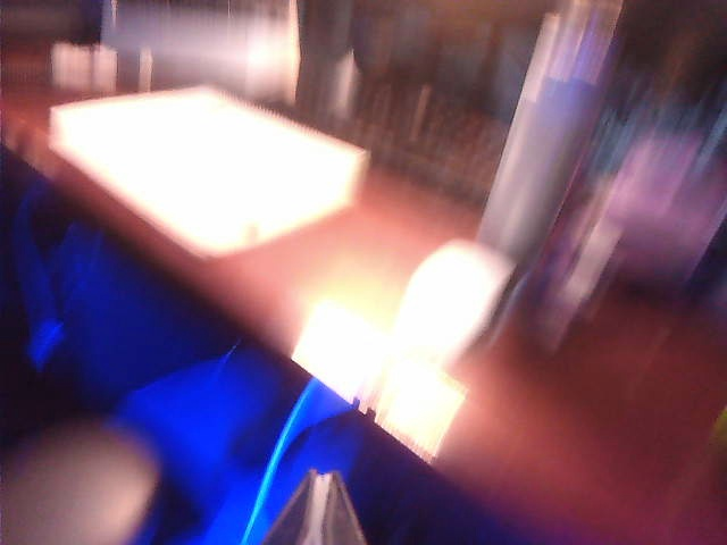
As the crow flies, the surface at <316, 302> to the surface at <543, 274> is 0.255 m.
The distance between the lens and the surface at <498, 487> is 0.320 m.
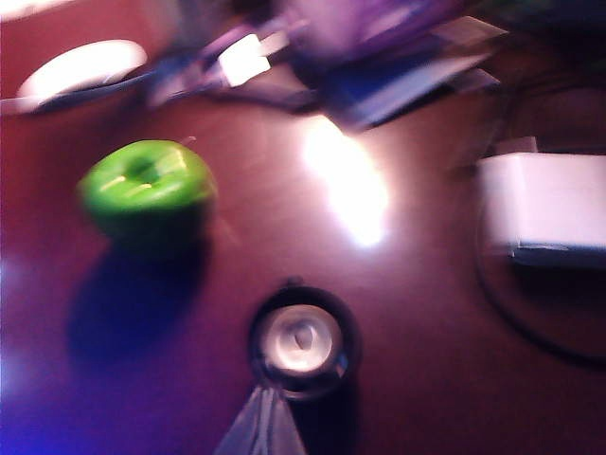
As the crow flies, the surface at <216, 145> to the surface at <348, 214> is 0.148 m.
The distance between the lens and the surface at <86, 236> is 0.348 m.
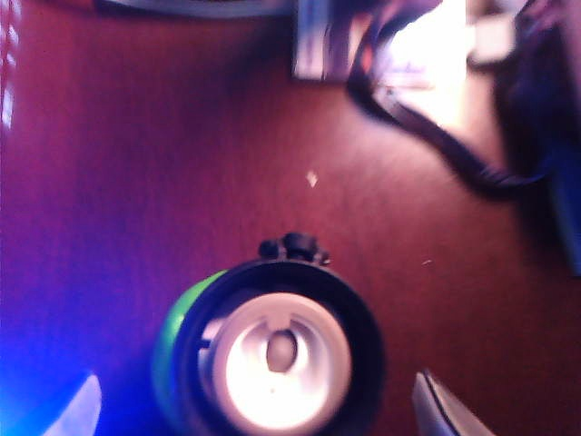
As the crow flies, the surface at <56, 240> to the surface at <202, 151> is 0.093 m.
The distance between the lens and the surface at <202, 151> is 0.243 m.
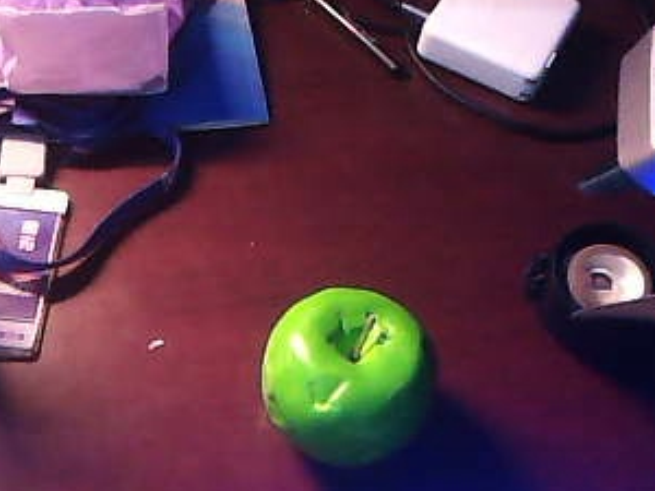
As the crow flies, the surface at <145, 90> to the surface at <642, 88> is 0.292 m.
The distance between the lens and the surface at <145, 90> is 0.584 m.
